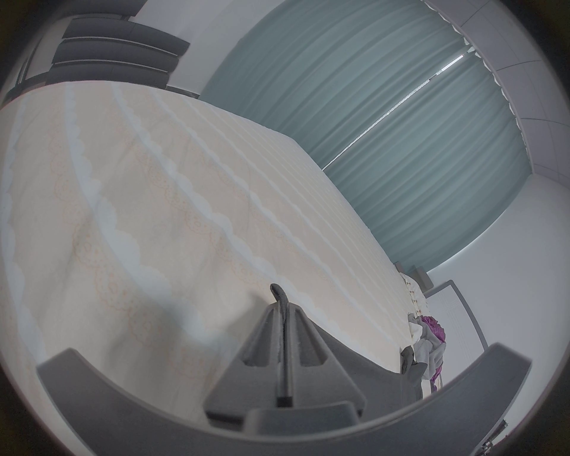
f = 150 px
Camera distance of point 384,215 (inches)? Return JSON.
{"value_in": 51.3}
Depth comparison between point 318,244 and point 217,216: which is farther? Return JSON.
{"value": "point 318,244"}
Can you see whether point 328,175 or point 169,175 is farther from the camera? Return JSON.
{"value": "point 328,175"}
